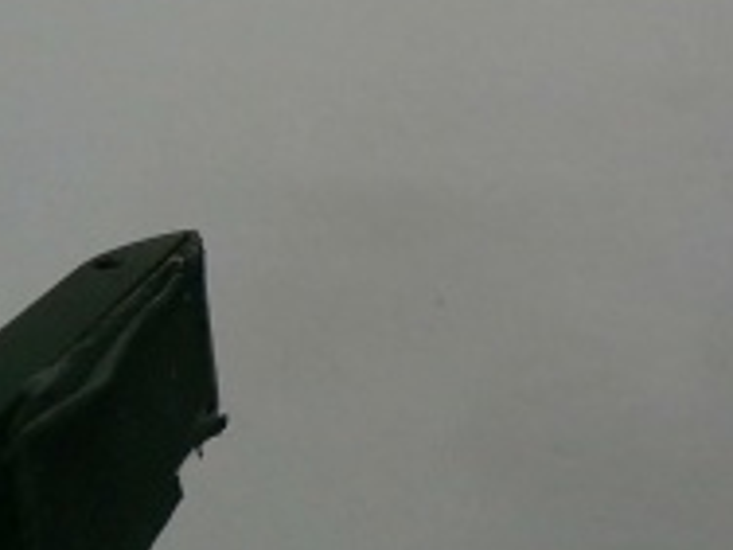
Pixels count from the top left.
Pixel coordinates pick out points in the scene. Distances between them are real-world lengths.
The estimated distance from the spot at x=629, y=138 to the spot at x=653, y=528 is 87 mm.
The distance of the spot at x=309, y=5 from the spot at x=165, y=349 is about 156 mm.
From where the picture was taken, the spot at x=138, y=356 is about 81 mm away.
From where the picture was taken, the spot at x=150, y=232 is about 184 mm away.
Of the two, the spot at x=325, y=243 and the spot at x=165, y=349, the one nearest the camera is the spot at x=165, y=349.
